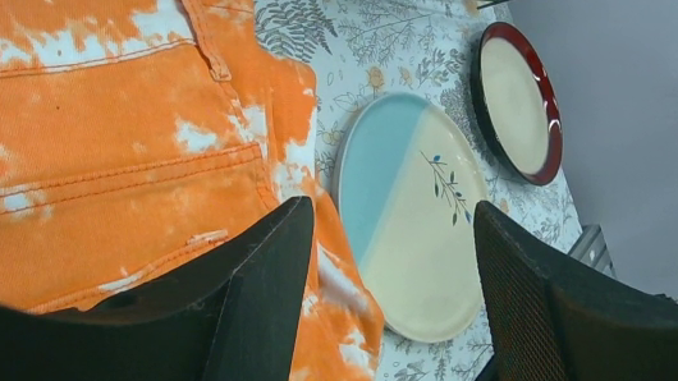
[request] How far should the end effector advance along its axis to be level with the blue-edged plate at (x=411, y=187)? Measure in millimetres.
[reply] 166 mm
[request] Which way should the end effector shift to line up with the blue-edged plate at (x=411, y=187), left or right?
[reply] right
